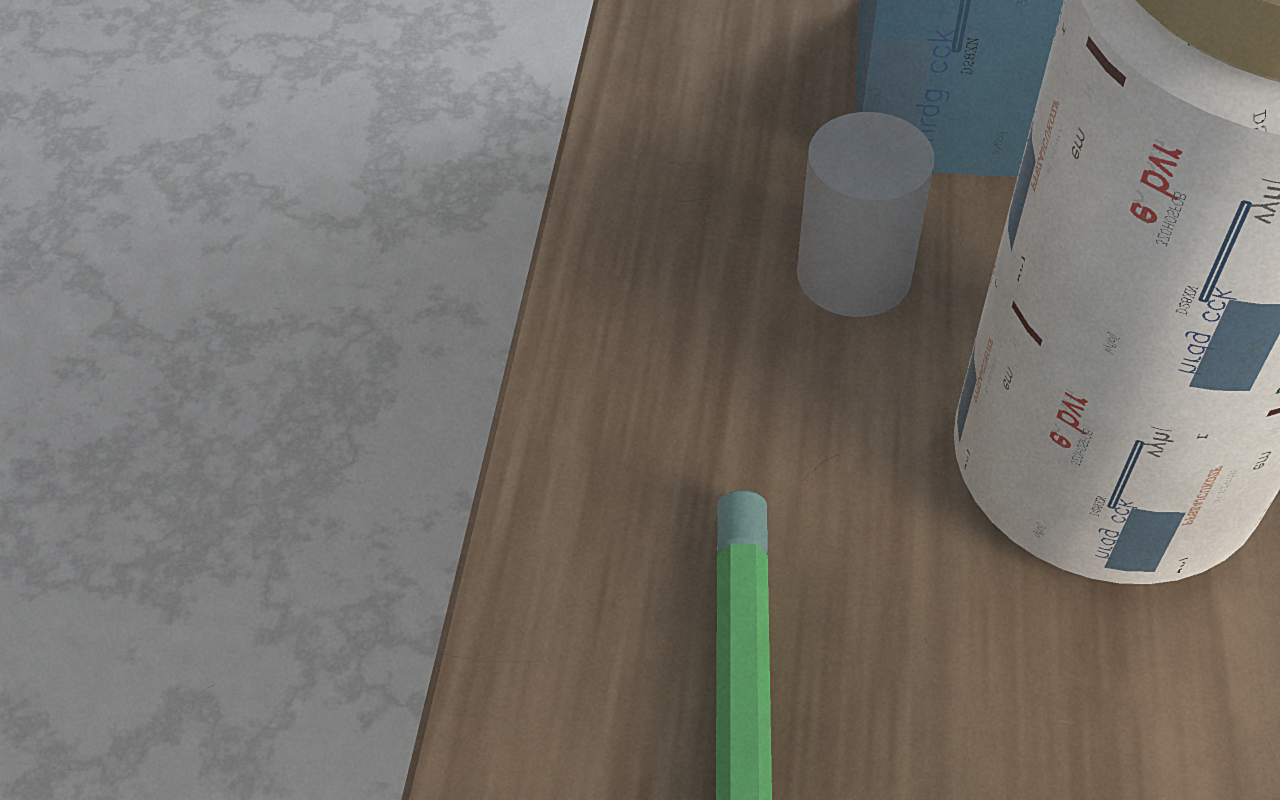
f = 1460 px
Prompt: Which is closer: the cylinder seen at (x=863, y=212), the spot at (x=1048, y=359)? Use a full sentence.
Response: Measured from the camera, the closer of the cylinder seen at (x=863, y=212) and the spot at (x=1048, y=359) is the spot at (x=1048, y=359).

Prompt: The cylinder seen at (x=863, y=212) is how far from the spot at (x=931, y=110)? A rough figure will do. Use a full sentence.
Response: distance from the spot at (x=931, y=110) to the cylinder seen at (x=863, y=212) is roughly 5 cm

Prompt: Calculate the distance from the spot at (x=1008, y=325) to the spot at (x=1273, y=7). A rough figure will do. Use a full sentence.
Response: Going straight from the spot at (x=1008, y=325) to the spot at (x=1273, y=7) covers 9 cm.

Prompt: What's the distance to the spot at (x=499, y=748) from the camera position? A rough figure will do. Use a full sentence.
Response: From the lens, the spot at (x=499, y=748) is about 29 cm away.

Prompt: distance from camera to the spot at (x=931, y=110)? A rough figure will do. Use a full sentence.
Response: The camera sees the spot at (x=931, y=110) at a depth of 36 cm.

